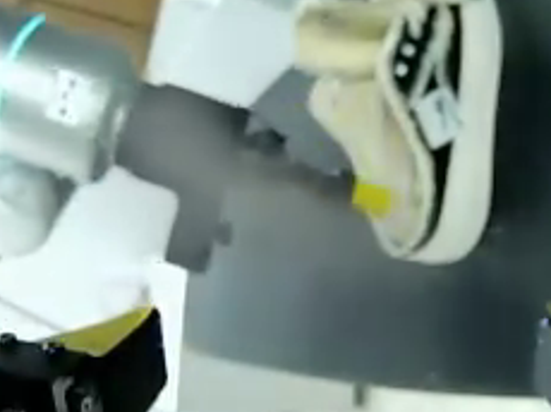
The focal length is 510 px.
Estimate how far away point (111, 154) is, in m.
0.296
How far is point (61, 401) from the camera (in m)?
0.064
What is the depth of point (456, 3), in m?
0.374
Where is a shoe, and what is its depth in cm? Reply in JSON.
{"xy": [403, 61], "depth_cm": 33.1}
